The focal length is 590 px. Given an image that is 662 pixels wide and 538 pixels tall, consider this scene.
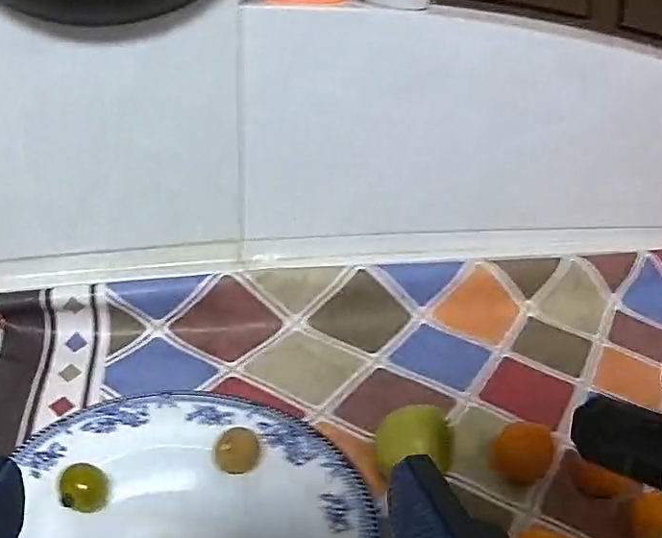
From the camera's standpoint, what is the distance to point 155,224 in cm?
44.5

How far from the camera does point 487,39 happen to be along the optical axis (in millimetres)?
451

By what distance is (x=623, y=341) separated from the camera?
0.502m

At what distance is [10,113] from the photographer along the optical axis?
0.370 meters

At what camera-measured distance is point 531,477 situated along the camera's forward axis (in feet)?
1.087

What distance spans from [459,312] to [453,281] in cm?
2.7

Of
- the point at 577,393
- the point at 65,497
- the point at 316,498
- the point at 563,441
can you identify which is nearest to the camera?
the point at 65,497

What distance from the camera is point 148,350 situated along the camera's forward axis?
0.432 meters

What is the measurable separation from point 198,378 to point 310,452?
113 millimetres

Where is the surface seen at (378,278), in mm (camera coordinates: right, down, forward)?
(39, 7, 484)

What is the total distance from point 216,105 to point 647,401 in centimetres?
41.0

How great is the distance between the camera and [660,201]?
58.9cm

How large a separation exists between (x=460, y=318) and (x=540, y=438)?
7.11 inches

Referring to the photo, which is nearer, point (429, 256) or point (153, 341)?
point (153, 341)

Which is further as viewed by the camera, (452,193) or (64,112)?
(452,193)

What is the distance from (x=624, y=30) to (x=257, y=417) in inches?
21.70

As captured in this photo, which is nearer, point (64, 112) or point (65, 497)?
point (65, 497)

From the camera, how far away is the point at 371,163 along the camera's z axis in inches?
18.65

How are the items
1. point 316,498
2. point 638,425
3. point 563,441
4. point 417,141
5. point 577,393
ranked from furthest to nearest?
1. point 417,141
2. point 577,393
3. point 563,441
4. point 316,498
5. point 638,425

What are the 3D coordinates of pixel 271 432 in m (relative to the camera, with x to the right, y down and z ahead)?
(-0.035, 0.100, 0.352)

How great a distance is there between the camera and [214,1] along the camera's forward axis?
0.380 metres

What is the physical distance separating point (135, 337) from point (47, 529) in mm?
195

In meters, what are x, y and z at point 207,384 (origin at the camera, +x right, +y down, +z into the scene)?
(-0.086, 0.081, 0.402)
